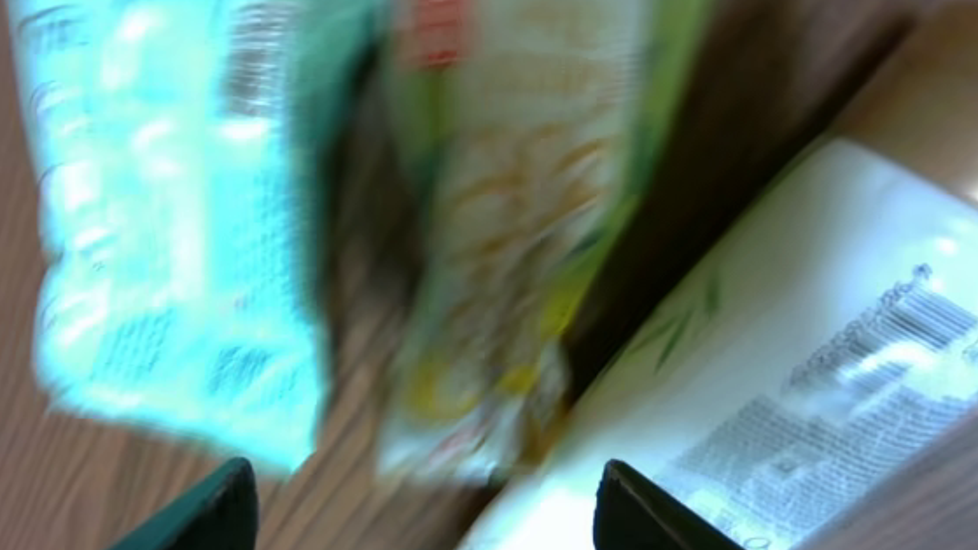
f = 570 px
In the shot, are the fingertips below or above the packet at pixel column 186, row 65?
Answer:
below
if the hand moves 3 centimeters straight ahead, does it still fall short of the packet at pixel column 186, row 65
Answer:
yes
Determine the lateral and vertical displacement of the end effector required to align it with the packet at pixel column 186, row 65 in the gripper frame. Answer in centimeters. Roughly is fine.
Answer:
5 centimeters to the left and 6 centimeters up
